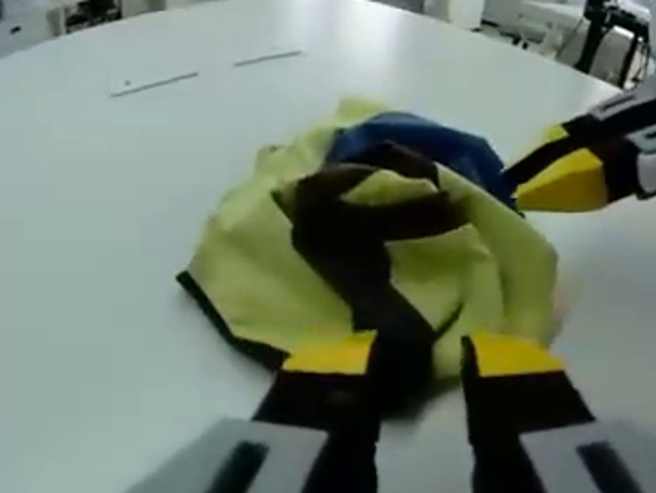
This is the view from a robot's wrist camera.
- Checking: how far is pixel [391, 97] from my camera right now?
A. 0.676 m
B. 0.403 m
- B. 0.403 m
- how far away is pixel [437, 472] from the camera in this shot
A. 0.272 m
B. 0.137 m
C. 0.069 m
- B. 0.137 m
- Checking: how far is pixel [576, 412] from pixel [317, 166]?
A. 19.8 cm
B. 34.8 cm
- A. 19.8 cm
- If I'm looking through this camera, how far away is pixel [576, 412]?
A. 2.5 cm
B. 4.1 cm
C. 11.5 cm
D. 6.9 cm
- D. 6.9 cm
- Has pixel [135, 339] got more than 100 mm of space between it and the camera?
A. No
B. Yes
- B. Yes
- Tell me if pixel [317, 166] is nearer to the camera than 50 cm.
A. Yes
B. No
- A. Yes
